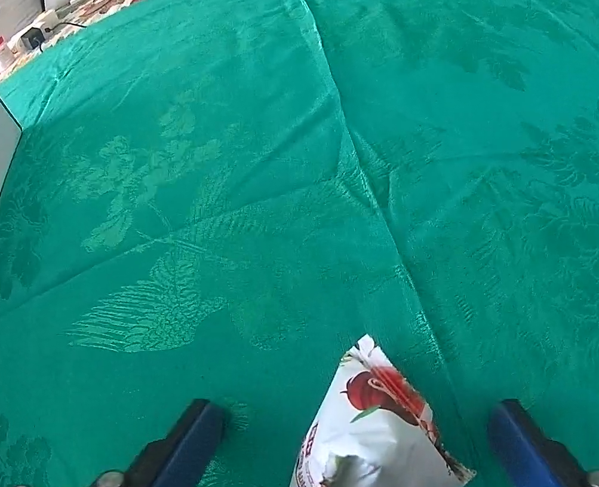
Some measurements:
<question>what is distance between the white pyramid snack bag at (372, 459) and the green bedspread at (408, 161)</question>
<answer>5.1 inches</answer>
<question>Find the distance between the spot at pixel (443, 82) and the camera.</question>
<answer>7.4 inches</answer>
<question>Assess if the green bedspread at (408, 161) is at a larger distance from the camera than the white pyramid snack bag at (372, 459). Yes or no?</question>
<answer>yes</answer>
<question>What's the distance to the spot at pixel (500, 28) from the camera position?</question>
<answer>9.0 inches</answer>
